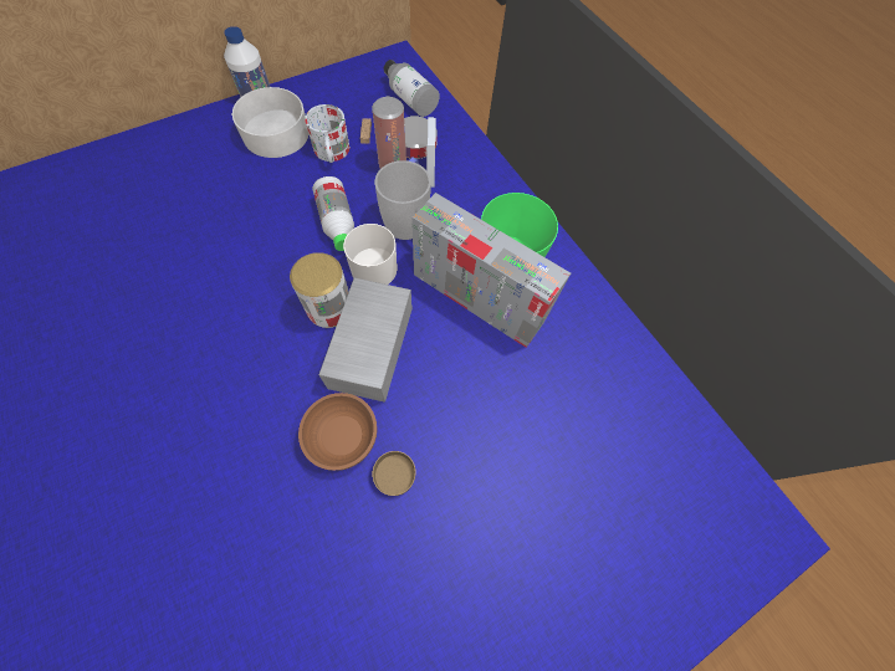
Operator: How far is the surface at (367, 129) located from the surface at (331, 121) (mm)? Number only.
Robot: 70
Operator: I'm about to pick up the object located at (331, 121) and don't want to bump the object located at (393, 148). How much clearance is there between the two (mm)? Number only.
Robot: 67
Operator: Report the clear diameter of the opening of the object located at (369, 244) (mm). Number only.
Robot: 79
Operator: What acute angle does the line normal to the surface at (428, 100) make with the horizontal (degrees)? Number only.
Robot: 1
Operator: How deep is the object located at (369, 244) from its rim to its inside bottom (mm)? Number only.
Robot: 63
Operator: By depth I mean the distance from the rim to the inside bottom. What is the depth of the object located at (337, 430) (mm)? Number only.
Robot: 34
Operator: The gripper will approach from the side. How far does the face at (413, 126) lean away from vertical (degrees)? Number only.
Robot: 90
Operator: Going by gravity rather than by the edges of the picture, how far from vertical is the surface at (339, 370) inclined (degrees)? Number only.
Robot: 90
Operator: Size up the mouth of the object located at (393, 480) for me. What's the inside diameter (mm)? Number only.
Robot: 57
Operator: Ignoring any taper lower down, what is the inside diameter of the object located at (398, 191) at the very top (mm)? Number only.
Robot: 83
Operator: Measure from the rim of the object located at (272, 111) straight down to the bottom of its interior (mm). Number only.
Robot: 48
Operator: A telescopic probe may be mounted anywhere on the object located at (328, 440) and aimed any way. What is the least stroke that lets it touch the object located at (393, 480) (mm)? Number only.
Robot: 15
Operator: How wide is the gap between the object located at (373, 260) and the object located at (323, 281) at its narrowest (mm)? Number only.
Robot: 26
